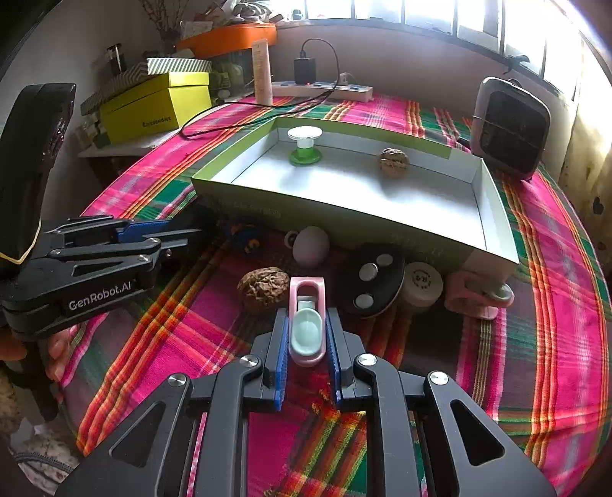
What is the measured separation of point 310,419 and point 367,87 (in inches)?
22.19

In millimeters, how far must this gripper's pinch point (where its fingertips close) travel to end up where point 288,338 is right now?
27

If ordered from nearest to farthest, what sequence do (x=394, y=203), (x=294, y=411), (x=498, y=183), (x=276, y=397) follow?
(x=276, y=397) → (x=294, y=411) → (x=394, y=203) → (x=498, y=183)

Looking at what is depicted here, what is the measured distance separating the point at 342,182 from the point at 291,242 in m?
0.088

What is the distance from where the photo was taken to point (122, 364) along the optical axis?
0.109m

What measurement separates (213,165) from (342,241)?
130 mm

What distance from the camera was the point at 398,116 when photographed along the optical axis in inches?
13.51

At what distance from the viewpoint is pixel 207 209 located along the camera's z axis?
0.167 meters

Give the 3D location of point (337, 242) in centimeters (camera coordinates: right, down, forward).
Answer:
(2.2, -0.9, 15.5)

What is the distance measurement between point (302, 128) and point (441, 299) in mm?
203

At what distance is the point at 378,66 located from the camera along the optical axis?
1.481 ft

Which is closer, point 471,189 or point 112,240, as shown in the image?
point 112,240

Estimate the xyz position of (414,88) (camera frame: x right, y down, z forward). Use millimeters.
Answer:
(291, -445, 452)

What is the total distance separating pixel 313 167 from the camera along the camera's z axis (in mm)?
224

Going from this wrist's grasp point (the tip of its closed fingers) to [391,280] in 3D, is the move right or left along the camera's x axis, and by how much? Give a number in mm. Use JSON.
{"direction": "right", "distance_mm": 43}

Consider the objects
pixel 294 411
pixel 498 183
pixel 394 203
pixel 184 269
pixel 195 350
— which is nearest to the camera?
pixel 294 411

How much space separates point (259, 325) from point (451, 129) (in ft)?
1.465

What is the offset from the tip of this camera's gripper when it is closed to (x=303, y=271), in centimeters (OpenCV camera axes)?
(-0.1, -2.7, 2.1)

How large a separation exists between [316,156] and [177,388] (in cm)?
23.2

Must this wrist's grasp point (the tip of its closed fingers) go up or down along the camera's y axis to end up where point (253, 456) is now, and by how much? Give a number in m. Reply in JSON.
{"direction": "down", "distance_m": 0.061}

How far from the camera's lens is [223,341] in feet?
0.401

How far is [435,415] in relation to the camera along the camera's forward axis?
1.96 inches

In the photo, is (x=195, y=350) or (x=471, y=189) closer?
(x=195, y=350)

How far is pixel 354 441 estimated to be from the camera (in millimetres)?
85

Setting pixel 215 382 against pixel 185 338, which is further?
pixel 185 338

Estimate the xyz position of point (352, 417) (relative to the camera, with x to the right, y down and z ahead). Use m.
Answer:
(0.023, 0.078, 0.093)

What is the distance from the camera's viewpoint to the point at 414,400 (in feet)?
0.203
